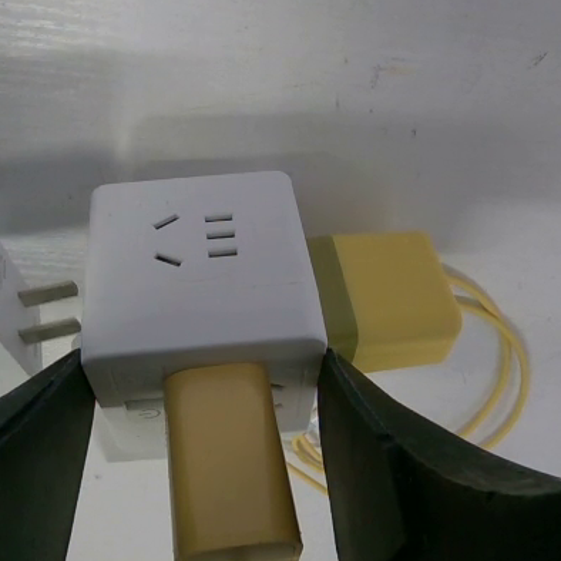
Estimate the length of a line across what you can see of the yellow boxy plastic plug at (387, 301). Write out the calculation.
True size ≈ 4.3 cm
Edge pixels: (377, 234), (398, 367)
Apparent size = √((398 - 377)² + (367 - 234)²) = 135 px
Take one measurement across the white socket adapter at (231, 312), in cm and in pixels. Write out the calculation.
True size ≈ 5.7 cm
Edge pixels: (85, 324), (319, 305)
Apparent size = √((319 - 85)² + (324 - 305)²) = 235 px
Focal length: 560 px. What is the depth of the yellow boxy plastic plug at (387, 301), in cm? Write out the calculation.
Depth = focal length · true size / apparent size = 560 · 4.3 / 135 = 17.8 cm
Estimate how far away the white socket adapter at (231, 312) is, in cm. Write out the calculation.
Depth = focal length · true size / apparent size = 560 · 5.7 / 235 = 13.6 cm
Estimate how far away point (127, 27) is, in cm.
16.9
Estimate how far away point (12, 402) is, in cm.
10.6
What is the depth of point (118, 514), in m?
0.294
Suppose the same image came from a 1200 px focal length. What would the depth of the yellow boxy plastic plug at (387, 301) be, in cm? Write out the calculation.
Depth = focal length · true size / apparent size = 1200 · 4.3 / 135 = 38.2 cm
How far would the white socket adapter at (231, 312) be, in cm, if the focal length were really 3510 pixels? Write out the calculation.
Depth = focal length · true size / apparent size = 3510 · 5.7 / 235 = 85.1 cm
